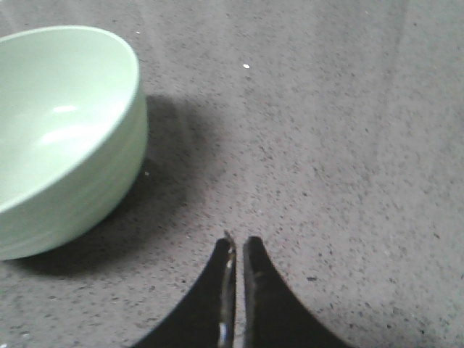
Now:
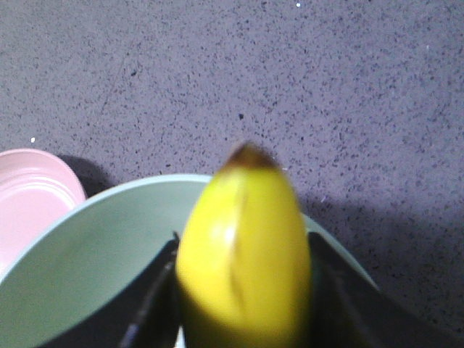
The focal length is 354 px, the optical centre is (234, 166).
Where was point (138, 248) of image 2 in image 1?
[11, 94]
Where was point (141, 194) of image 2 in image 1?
[15, 45]
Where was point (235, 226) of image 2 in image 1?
out of view
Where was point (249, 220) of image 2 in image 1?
out of view
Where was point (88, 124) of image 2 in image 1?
out of view
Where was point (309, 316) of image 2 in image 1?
on the gripper
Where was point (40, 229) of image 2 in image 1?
out of view
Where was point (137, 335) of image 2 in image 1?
on the gripper
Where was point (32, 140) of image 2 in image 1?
out of view
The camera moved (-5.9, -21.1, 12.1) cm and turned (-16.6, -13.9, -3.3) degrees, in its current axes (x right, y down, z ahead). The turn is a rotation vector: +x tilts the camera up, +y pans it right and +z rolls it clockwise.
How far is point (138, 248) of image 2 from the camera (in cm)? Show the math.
Match in image 1: (11, 94)
Lens distortion: small
Corrected for the turn = (11, 94) rotated by (16.6, 13.9, 3.3) degrees = (108, -18)
Disparity in y = -18 − 248 = -266 px
Pixels from centre = -18 − 166 = -184 px
Depth = (focal length × move down − pixels from centre × move ahead) ÷ disparity = (354 × (-21.1) − (-184) × 12.1) ÷ (-266) = (-7469.4 − (-2226.4)) ÷ (-266) = -5243 ÷ (-266) = 19.7 cm
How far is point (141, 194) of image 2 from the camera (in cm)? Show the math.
Match in image 1: (15, 45)
Lens distortion: small
Corrected for the turn = (15, 45) rotated by (16.6, 13.9, 3.3) degrees = (107, -74)
Disparity in y = -74 − 194 = -268 px
Pixels from centre = -74 − 166 = -240 px
Depth = (focal length × move down − pixels from centre × move ahead) ÷ disparity = (354 × (-21.1) − (-240) × 12.1) ÷ (-268) = (-7469.4 − (-2904)) ÷ (-268) = -4565.4 ÷ (-268) = 17.0 cm
